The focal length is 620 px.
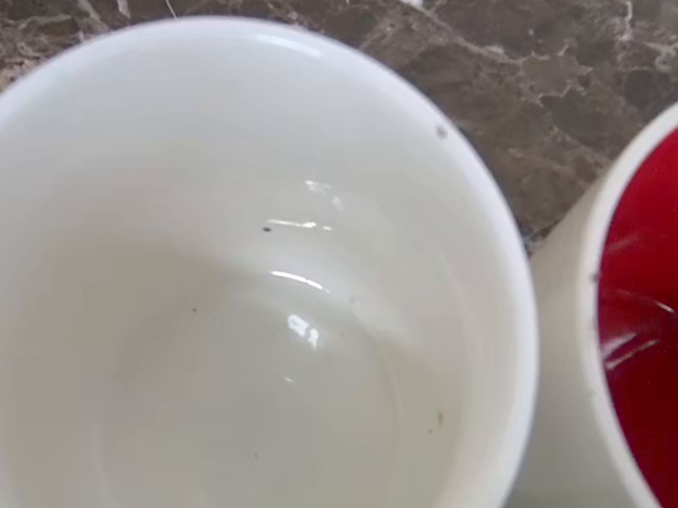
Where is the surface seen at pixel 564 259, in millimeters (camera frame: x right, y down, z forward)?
(33, 2, 93)

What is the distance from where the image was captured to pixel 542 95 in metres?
0.203

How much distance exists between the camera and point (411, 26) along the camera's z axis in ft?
0.689

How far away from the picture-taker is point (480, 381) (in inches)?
3.16

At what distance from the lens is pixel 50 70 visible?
8.4cm

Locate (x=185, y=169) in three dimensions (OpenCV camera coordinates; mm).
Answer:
(-25, -12, 101)

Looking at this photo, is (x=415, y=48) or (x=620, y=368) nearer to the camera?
(x=620, y=368)

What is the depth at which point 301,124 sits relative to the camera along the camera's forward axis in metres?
0.095

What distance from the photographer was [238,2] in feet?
0.684

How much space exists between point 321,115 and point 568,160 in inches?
4.88

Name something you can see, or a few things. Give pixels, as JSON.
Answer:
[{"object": "white mug", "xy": [198, 347]}]

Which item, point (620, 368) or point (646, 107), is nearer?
point (620, 368)

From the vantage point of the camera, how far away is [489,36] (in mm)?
211

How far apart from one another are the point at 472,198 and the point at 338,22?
0.464ft

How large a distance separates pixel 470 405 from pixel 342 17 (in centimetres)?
15.6

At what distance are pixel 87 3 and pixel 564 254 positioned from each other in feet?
0.568

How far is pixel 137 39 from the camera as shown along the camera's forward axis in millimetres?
87

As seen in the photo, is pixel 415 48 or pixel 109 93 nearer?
pixel 109 93
